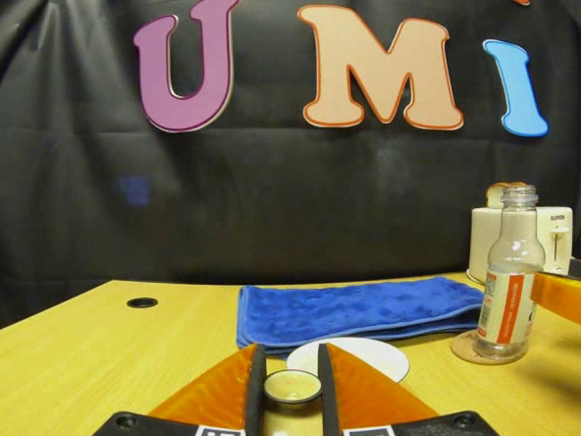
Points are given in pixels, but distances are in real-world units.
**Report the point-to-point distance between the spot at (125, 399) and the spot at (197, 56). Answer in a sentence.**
Between the spot at (125, 399) and the spot at (197, 56), the distance is 61.6 centimetres.

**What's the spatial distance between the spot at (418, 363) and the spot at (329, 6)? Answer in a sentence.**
The real-world distance between the spot at (418, 363) and the spot at (329, 6) is approximately 74.0 centimetres.

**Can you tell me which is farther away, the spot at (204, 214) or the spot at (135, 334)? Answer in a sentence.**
Out of the spot at (204, 214) and the spot at (135, 334), the one further from the camera is the spot at (204, 214).

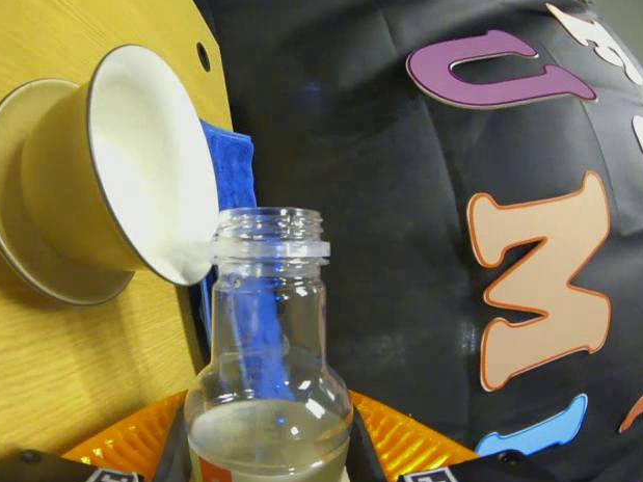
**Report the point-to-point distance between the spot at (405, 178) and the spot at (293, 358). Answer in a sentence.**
Between the spot at (405, 178) and the spot at (293, 358), the distance is 43.9 centimetres.

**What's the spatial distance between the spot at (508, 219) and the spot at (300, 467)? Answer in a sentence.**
The real-world distance between the spot at (508, 219) and the spot at (300, 467) is approximately 48.6 centimetres.

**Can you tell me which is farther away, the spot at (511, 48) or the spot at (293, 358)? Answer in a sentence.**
Out of the spot at (511, 48) and the spot at (293, 358), the one further from the camera is the spot at (511, 48).

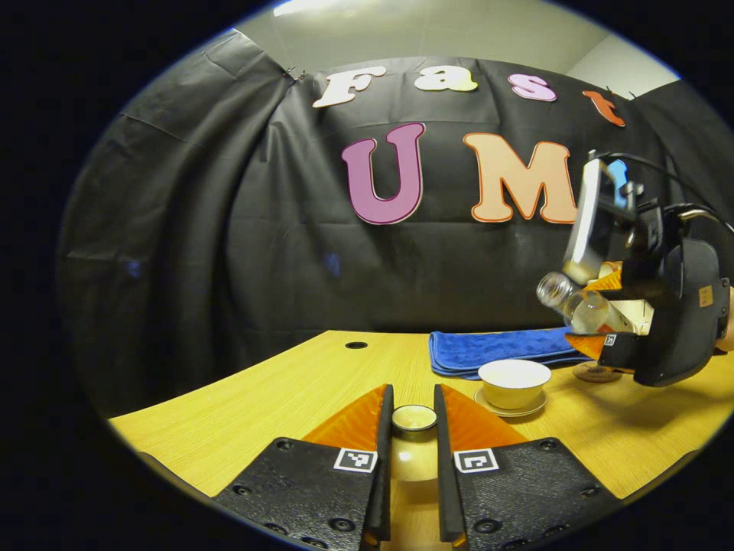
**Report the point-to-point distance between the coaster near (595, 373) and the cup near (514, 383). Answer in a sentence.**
Between the coaster near (595, 373) and the cup near (514, 383), the distance is 19.7 centimetres.

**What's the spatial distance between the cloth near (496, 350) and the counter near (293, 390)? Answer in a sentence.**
The real-world distance between the cloth near (496, 350) and the counter near (293, 390) is approximately 34.7 centimetres.

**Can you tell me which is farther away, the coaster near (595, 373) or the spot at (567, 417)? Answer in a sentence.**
Out of the coaster near (595, 373) and the spot at (567, 417), the one further from the camera is the coaster near (595, 373).

